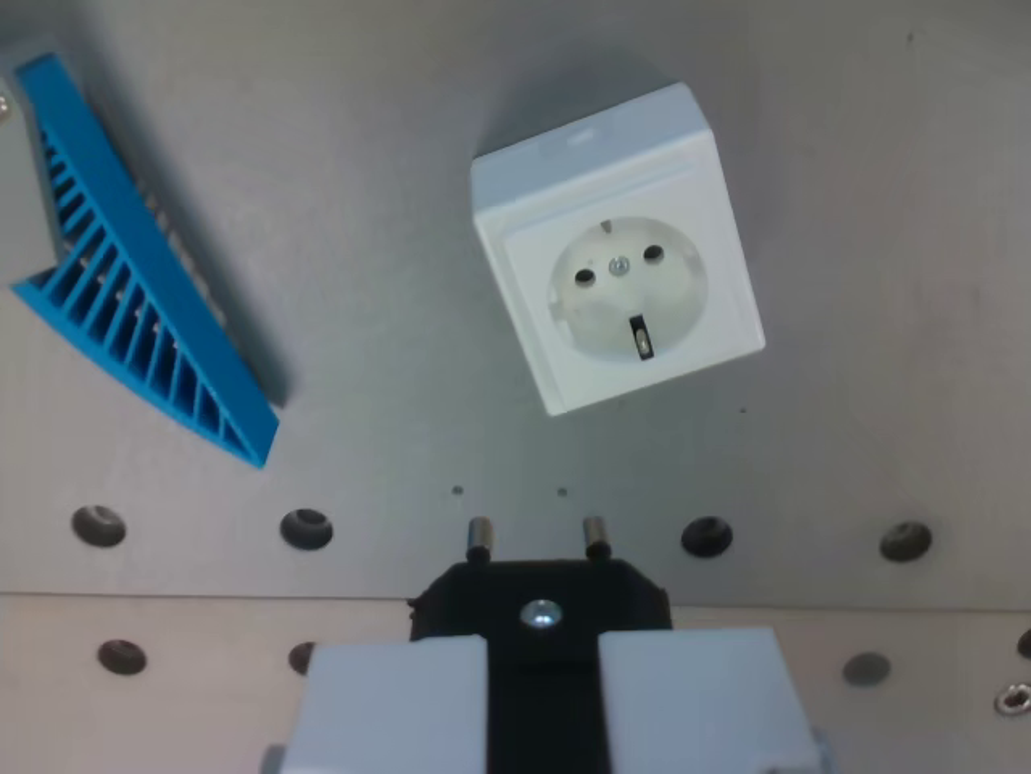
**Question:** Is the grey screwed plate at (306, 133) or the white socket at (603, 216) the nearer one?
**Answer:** the white socket

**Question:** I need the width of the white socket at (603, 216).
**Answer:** 59mm

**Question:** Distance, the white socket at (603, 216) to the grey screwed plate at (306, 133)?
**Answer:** 93mm

